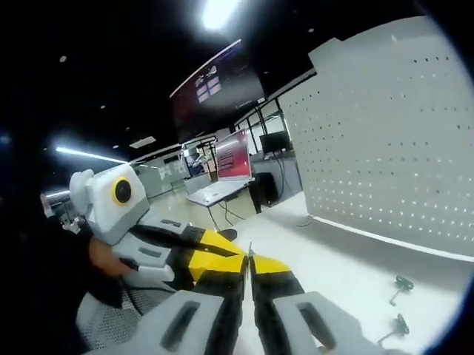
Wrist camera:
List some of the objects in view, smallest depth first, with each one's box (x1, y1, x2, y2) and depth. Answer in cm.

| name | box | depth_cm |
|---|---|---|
| large wall-mounted screen | [170, 40, 264, 143] | 61.0 |
| silver laptop | [187, 129, 253, 206] | 81.4 |
| black computer monitor | [260, 131, 291, 154] | 283.2 |

